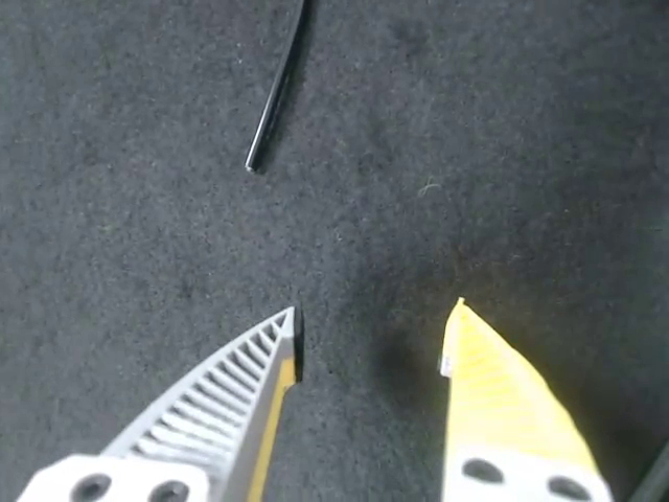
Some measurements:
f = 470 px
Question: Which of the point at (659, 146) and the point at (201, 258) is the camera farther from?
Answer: the point at (201, 258)

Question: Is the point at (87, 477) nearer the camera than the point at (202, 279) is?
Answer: yes

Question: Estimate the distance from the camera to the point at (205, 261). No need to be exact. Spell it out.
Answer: six inches

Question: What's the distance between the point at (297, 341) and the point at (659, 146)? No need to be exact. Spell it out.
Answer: four inches

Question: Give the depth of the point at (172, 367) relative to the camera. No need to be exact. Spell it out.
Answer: six inches

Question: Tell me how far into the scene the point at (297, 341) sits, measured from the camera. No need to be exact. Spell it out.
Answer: five inches

